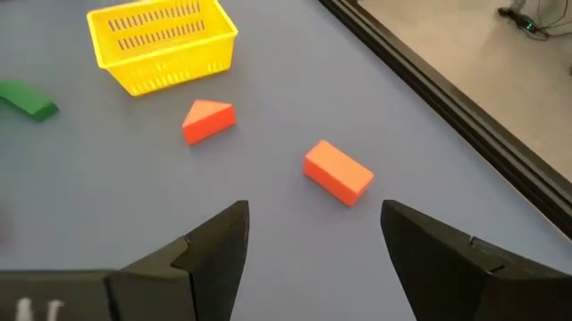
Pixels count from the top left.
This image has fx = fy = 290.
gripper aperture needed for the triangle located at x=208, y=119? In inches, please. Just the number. 2.1
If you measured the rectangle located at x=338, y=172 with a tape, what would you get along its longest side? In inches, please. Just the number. 2.5
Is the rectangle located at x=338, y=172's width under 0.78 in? nope
